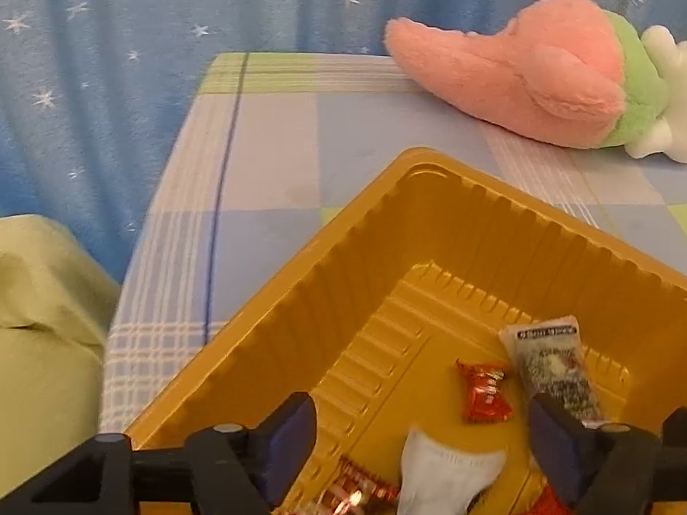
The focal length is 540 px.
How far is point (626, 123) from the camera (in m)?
0.418
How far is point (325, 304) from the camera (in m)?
0.270
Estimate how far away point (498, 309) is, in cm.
33.0
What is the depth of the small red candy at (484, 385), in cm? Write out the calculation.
Physical size ≈ 3.2 cm
Edges: (482, 364), (488, 423)
Size in the image = √((488 − 482)² + (423 − 364)²) = 59 px
Depth = focal length × physical size / size in the image = 540 × 3.2 / 59 = 29.3 cm
